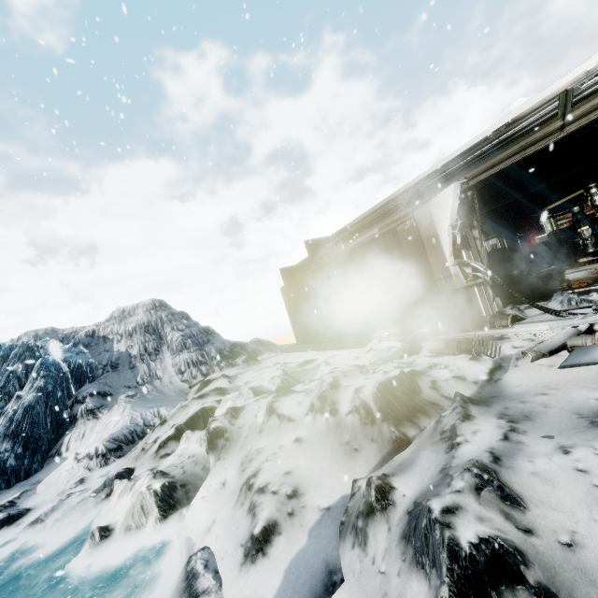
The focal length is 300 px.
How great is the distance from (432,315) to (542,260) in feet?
29.4

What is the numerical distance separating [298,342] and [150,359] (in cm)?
700

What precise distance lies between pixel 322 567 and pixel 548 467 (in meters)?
2.07

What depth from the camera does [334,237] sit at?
14.2 m

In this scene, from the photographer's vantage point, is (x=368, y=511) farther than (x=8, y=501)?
No

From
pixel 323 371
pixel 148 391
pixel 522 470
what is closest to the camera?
pixel 522 470

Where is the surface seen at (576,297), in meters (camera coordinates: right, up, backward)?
(4.65, 0.02, -5.02)

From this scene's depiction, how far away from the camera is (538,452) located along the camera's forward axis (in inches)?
90.3

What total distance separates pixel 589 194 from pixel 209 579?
1339 centimetres

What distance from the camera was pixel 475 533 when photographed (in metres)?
1.82

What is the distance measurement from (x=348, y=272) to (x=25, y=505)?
10262mm

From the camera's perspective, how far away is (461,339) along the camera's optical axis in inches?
200

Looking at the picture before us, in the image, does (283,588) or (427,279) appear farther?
(427,279)

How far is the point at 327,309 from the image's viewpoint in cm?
1105

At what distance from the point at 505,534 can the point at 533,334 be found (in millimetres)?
4183

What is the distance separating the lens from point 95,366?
13.5 meters

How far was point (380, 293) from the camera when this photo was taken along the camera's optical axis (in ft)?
28.0

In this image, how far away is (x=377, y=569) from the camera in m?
2.40

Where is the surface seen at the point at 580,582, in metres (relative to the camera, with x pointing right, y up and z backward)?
(1.52, -1.53, -1.61)

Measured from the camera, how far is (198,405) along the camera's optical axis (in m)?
8.16

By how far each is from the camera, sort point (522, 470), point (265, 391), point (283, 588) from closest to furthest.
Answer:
point (522, 470) < point (283, 588) < point (265, 391)

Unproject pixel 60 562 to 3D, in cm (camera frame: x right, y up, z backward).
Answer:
(-385, -425, -482)

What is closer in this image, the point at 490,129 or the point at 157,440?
the point at 157,440
